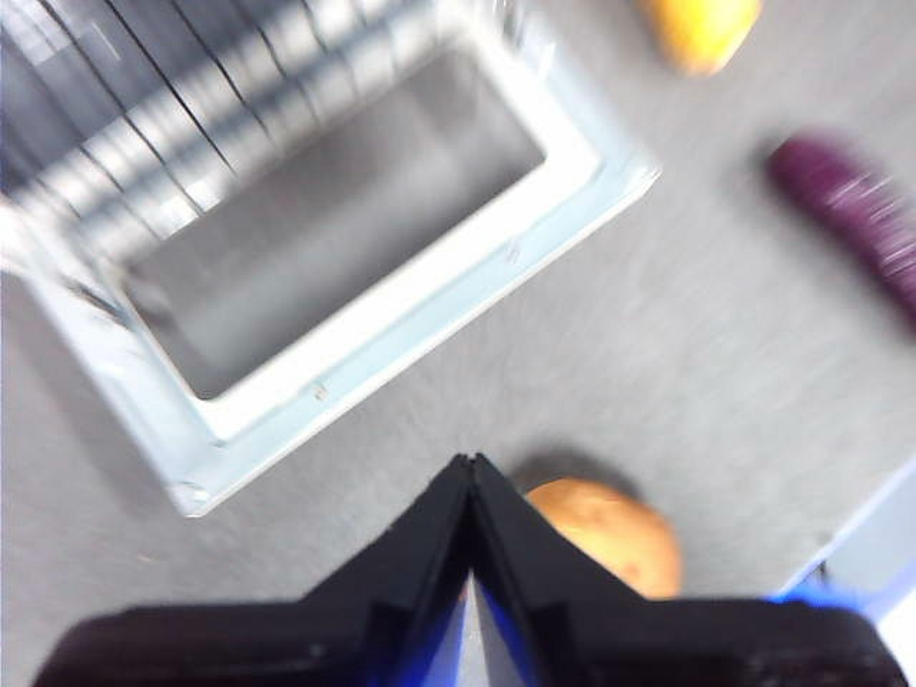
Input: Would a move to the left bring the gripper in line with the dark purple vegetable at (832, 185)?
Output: No
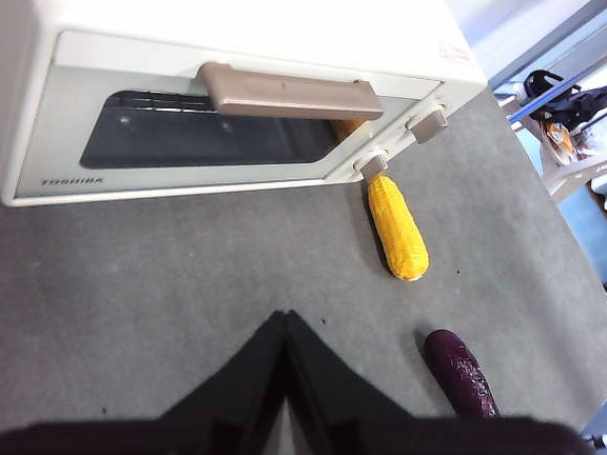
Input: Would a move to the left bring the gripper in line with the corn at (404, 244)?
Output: No
